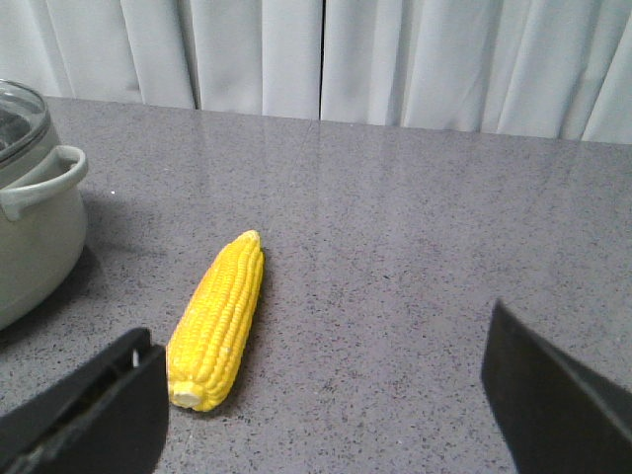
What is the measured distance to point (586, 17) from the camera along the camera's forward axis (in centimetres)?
62.7

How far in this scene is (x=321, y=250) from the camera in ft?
1.59

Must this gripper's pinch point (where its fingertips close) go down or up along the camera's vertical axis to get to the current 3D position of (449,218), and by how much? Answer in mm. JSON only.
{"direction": "up", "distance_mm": 40}

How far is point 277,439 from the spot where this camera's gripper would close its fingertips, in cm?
22.9

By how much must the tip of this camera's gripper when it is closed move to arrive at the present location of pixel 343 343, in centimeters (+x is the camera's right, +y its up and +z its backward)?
(2.1, -6.1, -27.0)

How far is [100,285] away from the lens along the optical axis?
1.422ft

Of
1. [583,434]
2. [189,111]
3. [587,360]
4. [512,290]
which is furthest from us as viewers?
[189,111]

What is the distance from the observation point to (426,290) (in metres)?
0.44

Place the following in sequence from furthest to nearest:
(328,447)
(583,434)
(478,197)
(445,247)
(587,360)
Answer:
(478,197)
(445,247)
(587,360)
(328,447)
(583,434)

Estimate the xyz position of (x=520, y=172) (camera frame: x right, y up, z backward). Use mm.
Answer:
(271, 70, -637)

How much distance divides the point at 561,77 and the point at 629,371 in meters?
0.45

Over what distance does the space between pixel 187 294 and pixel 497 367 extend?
1.162 ft

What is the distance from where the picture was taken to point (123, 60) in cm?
75.5

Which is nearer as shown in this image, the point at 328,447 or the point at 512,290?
the point at 328,447

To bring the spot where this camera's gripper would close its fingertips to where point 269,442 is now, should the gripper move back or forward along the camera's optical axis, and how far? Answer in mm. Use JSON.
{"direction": "forward", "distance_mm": 199}

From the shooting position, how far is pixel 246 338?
0.36 meters

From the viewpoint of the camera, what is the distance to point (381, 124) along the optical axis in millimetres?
754

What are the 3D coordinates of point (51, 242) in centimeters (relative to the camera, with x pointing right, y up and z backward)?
(-20.2, -1.3, -37.9)

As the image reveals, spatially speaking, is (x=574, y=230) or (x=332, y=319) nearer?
(x=332, y=319)

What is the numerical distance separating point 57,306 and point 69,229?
0.218ft

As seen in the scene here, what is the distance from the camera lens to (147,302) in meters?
0.42

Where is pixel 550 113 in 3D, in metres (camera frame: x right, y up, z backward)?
(0.342, 0.162, -0.706)

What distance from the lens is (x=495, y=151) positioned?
0.69 meters

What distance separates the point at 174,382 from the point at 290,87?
0.53 metres

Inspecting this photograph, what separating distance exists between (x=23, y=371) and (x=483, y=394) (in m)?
0.33

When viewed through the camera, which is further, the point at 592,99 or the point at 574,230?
the point at 592,99

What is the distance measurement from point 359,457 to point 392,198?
0.32 m
